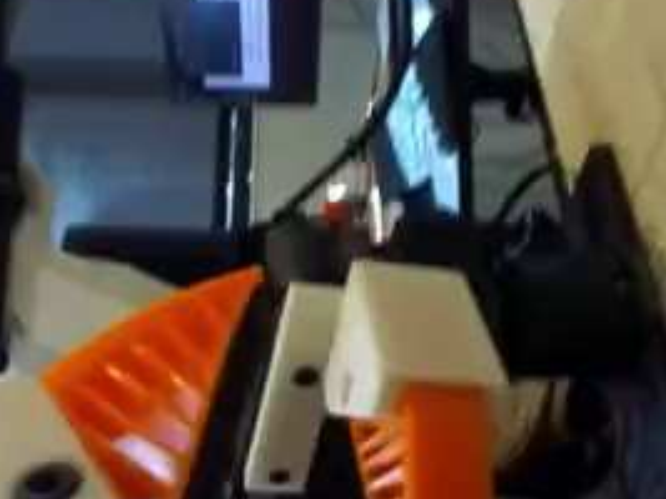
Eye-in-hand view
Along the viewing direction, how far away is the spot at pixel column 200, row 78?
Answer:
Roughly 2.068 m
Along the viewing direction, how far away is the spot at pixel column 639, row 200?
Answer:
Roughly 0.462 m
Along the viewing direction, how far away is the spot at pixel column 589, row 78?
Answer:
Roughly 0.544 m
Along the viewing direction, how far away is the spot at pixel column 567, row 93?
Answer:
Roughly 0.582 m
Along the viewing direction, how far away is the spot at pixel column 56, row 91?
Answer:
Roughly 2.850 m
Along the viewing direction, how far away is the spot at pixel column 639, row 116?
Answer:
Roughly 0.464 m
